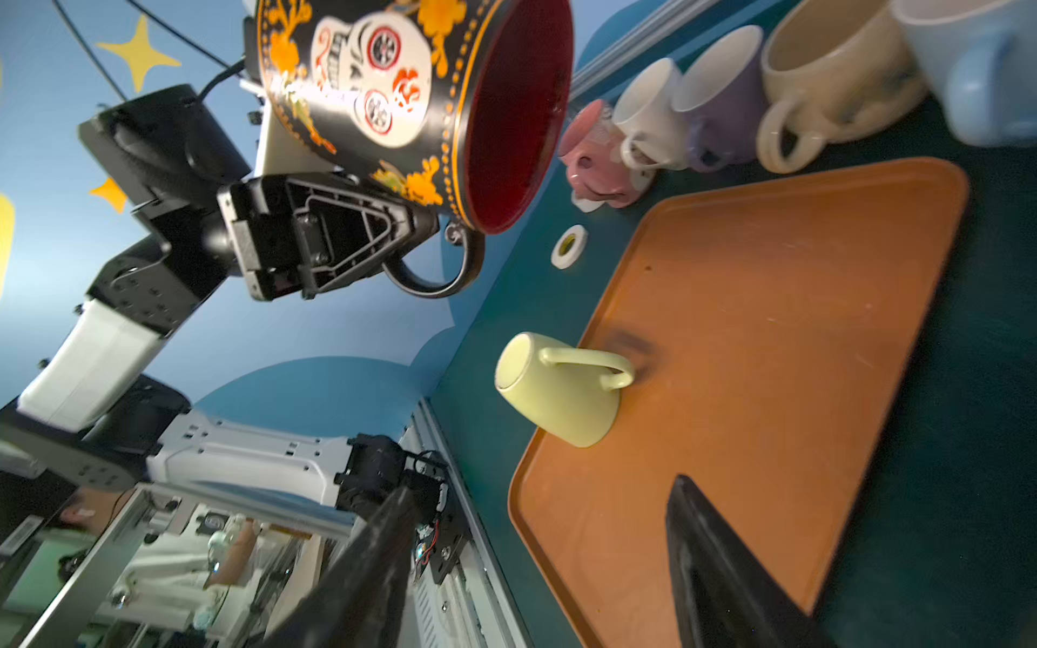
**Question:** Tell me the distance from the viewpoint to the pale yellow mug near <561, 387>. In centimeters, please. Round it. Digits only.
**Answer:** 33

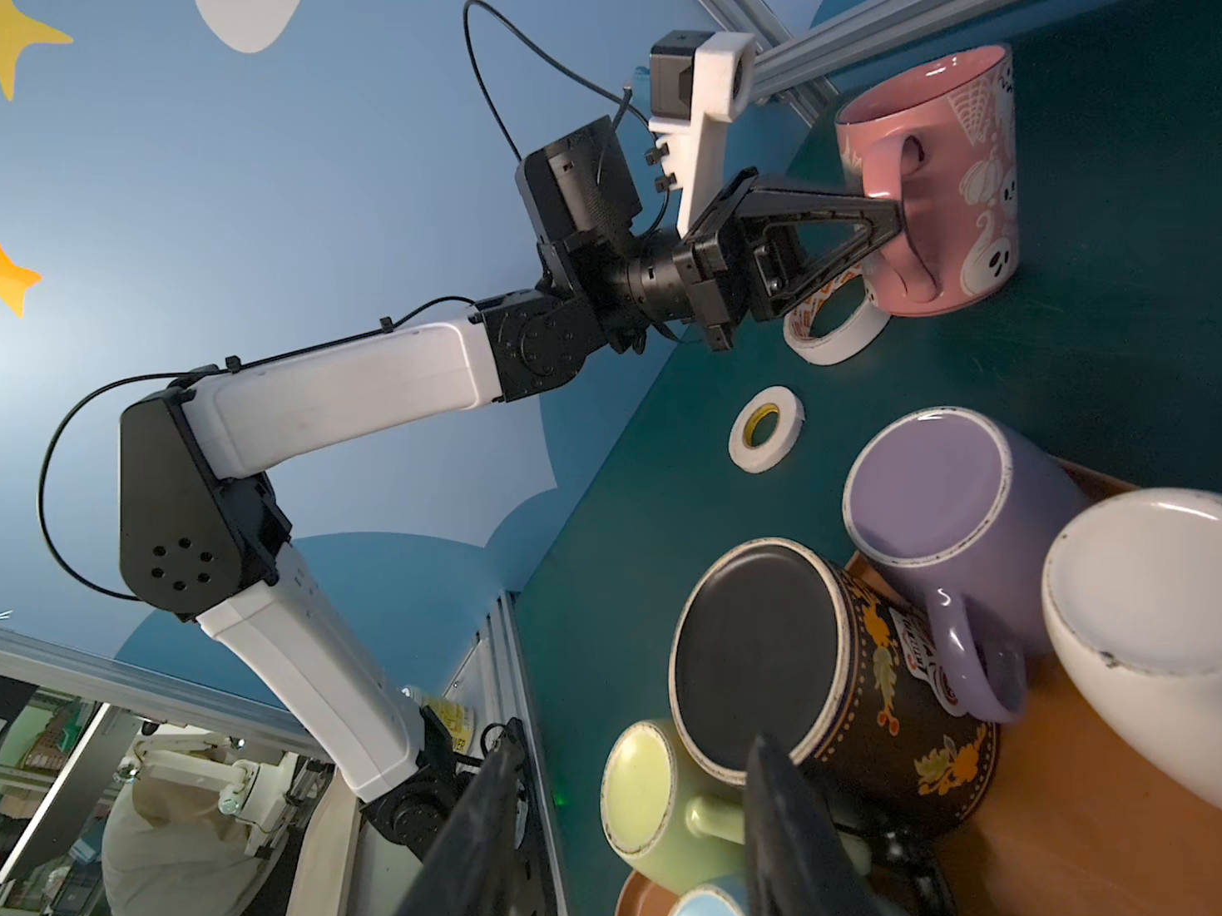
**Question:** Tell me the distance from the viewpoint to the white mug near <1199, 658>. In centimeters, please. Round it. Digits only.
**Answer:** 14

